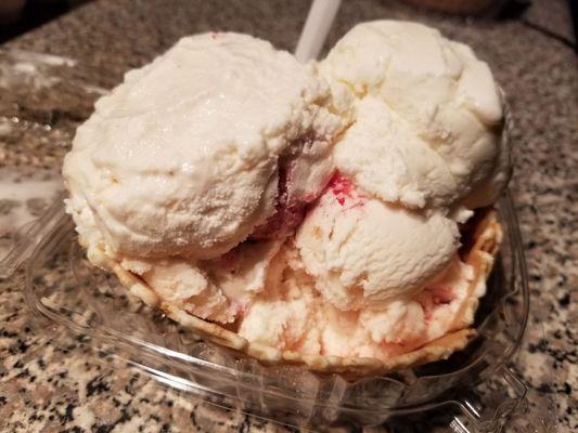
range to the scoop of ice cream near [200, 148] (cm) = 22.0
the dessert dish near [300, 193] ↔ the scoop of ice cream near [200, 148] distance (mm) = 35
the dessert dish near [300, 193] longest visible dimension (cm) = 12.5
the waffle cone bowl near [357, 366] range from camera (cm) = 22.5
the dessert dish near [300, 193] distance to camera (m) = 0.238
